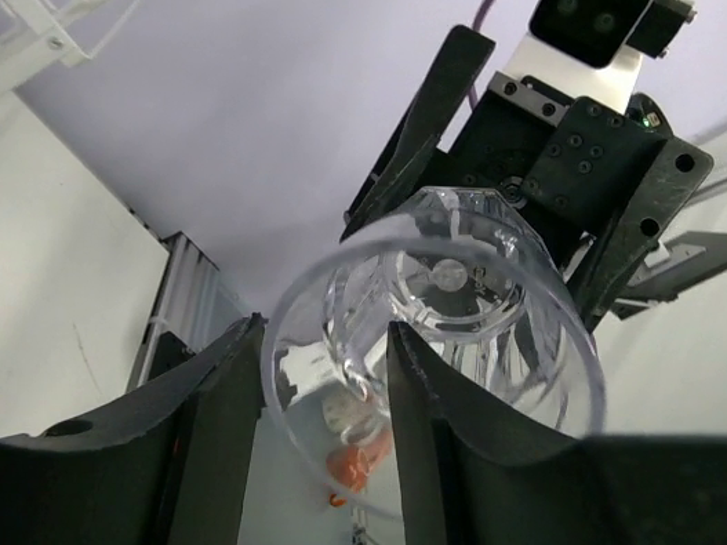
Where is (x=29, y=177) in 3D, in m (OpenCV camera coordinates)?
(-0.359, -0.102, 0.562)

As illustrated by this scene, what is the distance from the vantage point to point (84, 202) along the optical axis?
2.070ft

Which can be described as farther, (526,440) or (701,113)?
(701,113)

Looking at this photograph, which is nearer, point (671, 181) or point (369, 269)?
point (369, 269)

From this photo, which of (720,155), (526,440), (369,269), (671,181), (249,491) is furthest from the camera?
(720,155)

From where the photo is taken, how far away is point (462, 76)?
0.23 m

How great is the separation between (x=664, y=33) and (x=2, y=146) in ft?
1.96

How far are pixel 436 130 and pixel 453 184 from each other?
0.04 metres

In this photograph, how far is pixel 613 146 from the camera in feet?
0.77

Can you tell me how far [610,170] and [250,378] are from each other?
18.4cm

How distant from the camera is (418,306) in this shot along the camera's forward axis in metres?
0.16

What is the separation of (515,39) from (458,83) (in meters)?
0.49

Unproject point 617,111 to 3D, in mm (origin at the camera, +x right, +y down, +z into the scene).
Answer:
(116, -74, 249)

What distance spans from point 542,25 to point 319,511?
31.14 inches

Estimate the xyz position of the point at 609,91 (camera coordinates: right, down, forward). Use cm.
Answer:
(11.3, -8.3, 24.9)

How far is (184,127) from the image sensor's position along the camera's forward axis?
0.69m

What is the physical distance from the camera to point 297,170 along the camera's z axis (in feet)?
2.45

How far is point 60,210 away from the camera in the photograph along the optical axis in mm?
586

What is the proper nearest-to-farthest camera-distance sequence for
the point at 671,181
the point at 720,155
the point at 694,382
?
the point at 671,181, the point at 720,155, the point at 694,382

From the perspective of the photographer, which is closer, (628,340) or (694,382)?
(628,340)

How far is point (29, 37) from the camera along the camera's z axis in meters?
0.30

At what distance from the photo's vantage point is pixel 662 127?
0.987 ft

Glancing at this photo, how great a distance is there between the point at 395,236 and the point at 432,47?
1.976ft
